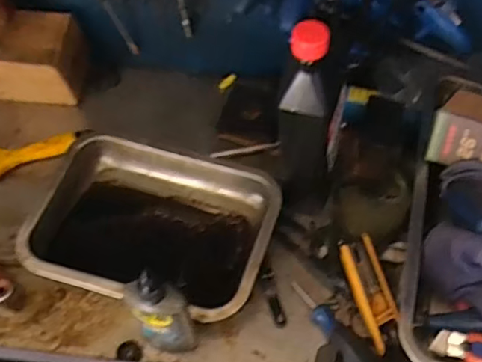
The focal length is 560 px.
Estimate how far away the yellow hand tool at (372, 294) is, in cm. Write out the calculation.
Edges: (342, 240), (384, 353)
Actual size across the view ~ 12.7 cm
Size in the image = sqrt((384 - 342)**2 + (353 - 240)**2) = 121 px
Depth = focal length * actual size / size in the image = 560 * 12.7 / 121 = 58.8 cm
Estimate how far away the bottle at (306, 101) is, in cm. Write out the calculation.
Edges: (305, 19), (305, 199)
Actual size across the view ~ 18.4 cm
Size in the image = 199 - 19 = 180 px
Depth = focal length * actual size / size in the image = 560 * 18.4 / 180 = 57.2 cm
